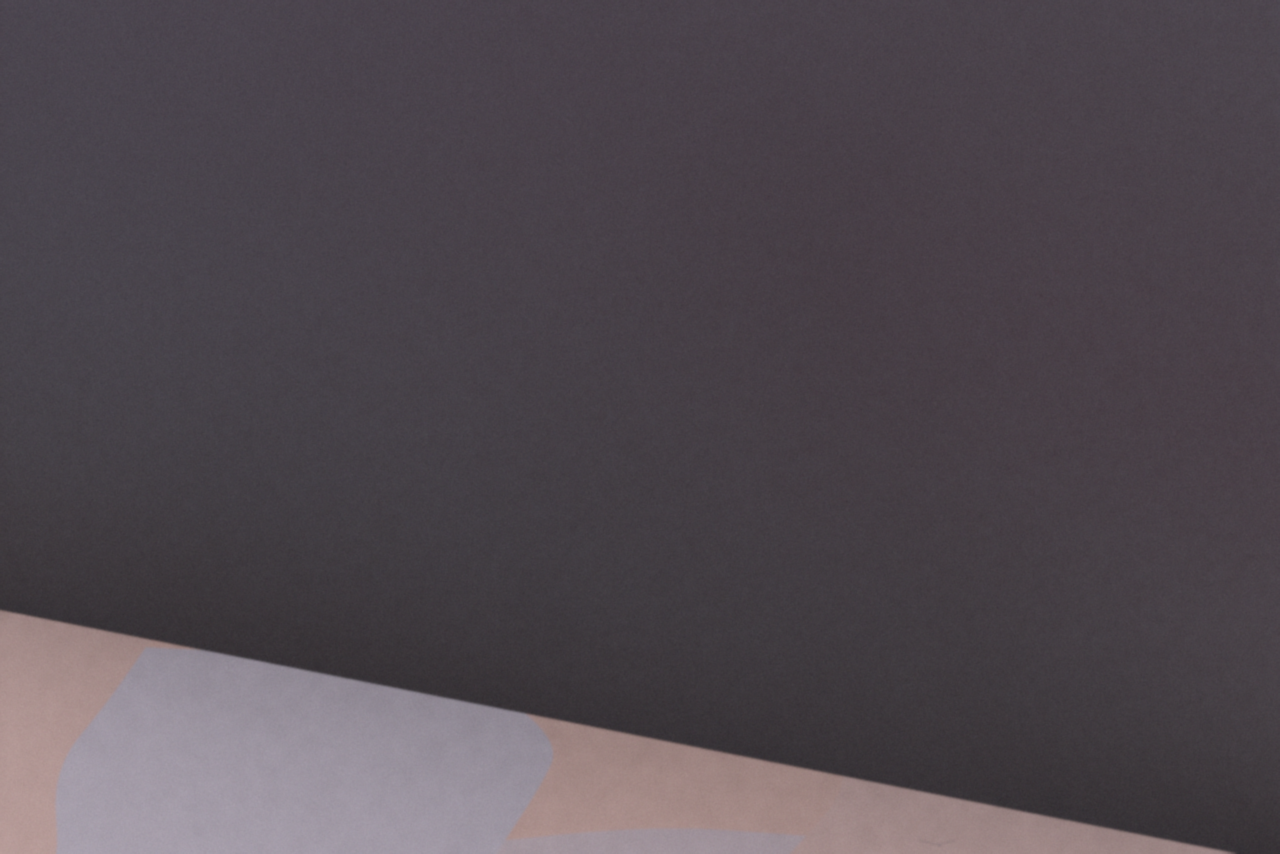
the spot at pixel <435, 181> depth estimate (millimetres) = 564
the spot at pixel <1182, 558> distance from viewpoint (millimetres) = 521
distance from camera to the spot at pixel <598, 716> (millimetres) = 574
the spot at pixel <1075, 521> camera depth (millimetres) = 528
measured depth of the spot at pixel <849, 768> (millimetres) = 556
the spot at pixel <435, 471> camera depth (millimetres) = 577
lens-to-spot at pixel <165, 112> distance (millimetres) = 584
